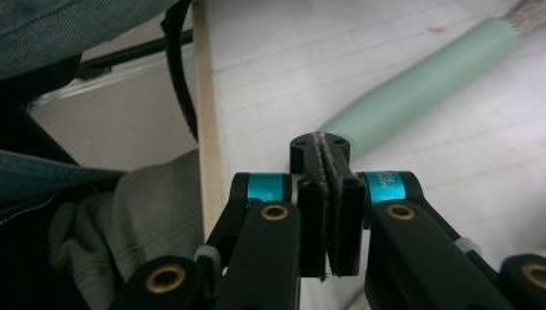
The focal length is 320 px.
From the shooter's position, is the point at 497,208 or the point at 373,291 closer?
the point at 373,291

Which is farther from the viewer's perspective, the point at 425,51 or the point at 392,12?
the point at 392,12

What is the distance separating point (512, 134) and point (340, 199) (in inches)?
5.00

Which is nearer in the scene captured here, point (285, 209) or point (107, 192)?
point (285, 209)

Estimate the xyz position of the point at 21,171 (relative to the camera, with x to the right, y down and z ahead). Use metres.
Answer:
(-0.191, 0.012, 0.250)

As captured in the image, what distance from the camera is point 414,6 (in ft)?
0.694

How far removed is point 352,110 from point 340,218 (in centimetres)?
9.3

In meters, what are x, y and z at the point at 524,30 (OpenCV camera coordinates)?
(0.145, -0.072, 0.179)

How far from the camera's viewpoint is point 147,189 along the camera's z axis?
281 millimetres

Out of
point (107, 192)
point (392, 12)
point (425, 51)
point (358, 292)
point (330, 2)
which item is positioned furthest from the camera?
point (107, 192)

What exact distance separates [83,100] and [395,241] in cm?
142.7

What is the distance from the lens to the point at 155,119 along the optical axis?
110.1 centimetres

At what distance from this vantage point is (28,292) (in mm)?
219

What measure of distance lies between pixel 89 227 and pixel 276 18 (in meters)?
0.226

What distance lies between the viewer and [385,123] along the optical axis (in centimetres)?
15.6

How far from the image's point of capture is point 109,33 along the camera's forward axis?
0.209 metres

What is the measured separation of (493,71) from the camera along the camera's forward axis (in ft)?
0.561

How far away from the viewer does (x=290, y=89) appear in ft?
0.656

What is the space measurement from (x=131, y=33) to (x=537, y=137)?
1.566m

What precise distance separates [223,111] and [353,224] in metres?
0.143

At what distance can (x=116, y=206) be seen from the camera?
278mm

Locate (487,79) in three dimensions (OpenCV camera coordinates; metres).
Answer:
(0.117, -0.041, 0.170)

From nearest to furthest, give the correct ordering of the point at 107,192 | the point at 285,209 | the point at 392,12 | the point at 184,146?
1. the point at 285,209
2. the point at 392,12
3. the point at 107,192
4. the point at 184,146
